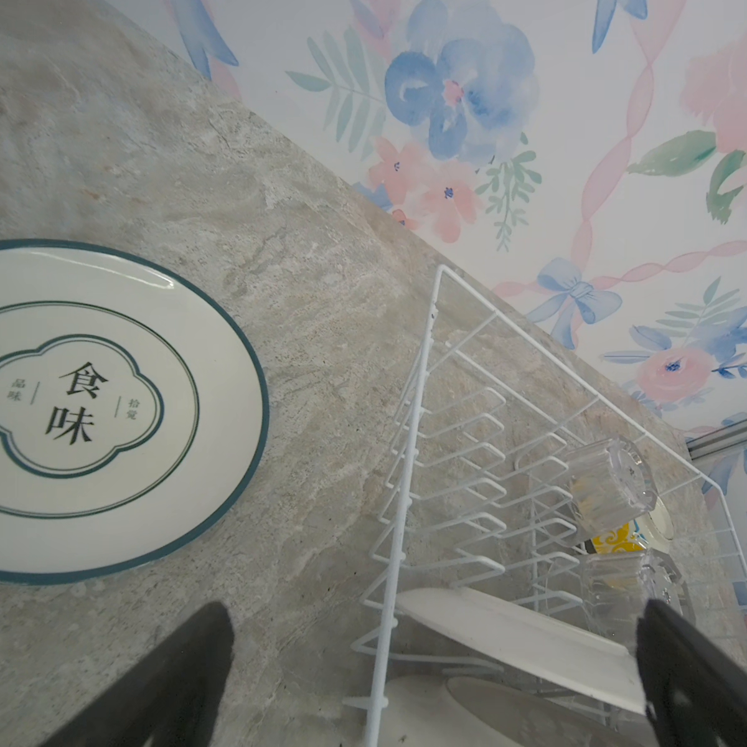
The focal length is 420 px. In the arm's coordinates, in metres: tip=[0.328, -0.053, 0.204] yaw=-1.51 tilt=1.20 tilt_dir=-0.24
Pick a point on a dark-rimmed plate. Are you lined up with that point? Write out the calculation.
Dark-rimmed plate: pixel (61, 408)
Spot straight below the gripper: (201, 676)
Offset right in the picture: about -0.106 m
Offset up in the picture: about 0.110 m
Picture right, in the arm's axes = (cos(yaw), sin(yaw)) = (cos(-1.51), sin(-1.51)) = (0.061, -0.998)
Picture up, in the arm's axes = (-sin(yaw), cos(yaw)) = (0.998, 0.061)
Move = offset right * picture right + offset up * picture up = -0.106 * (0.061, -0.998) + 0.110 * (0.998, 0.061) = (0.103, 0.112) m
Goal = tip + move = (0.328, -0.053) + (0.103, 0.112) = (0.431, 0.059) m
Distance to move = sqrt(0.103^2 + 0.112^2) = 0.152 m
Lined up (within 0.02 m)? 0.152 >= 0.02, so no
